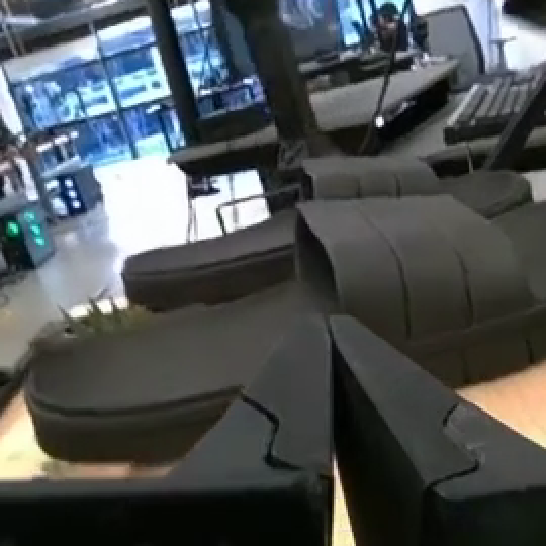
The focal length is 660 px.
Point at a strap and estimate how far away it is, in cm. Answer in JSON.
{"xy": [409, 263], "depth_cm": 27.0}
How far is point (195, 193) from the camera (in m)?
1.446
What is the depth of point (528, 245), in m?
0.302
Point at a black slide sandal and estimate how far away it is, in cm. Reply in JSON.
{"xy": [482, 290], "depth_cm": 26.6}
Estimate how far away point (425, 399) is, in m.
0.073
